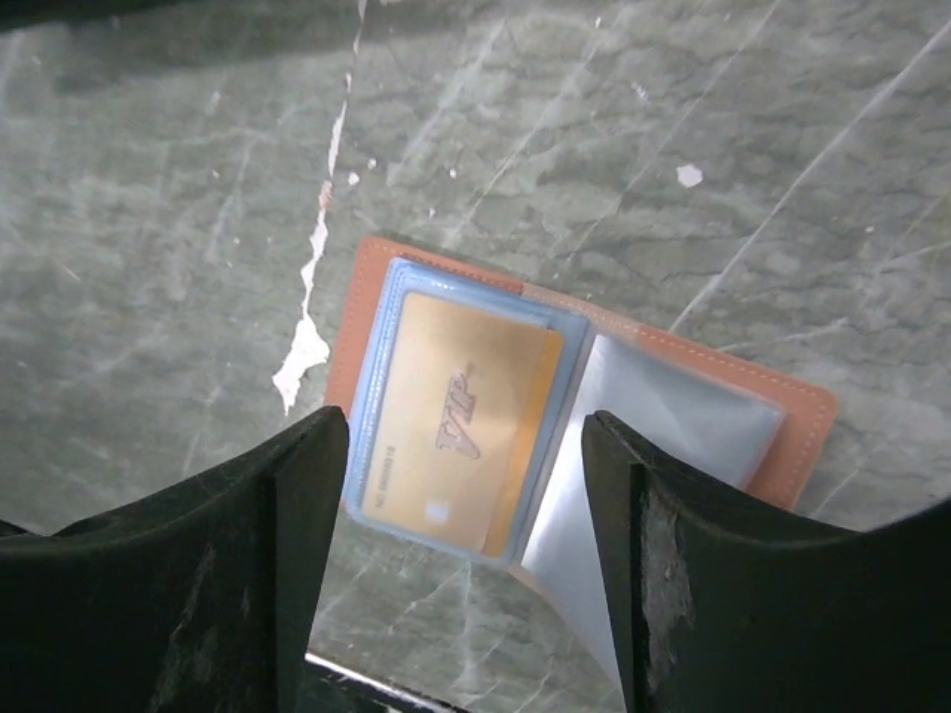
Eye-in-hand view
1. How wide do my fingers need to spread to hold the gold card at (470, 378)? In mm, please. A rough figure will do.
55
2. Before I go further, how long is the gold card at (470, 378)? In mm, please. A rough figure will do.
84
3. Work out how far the gold card at (470, 378) is from the camera's viewpoint. In mm, please. A rough figure will do.
198
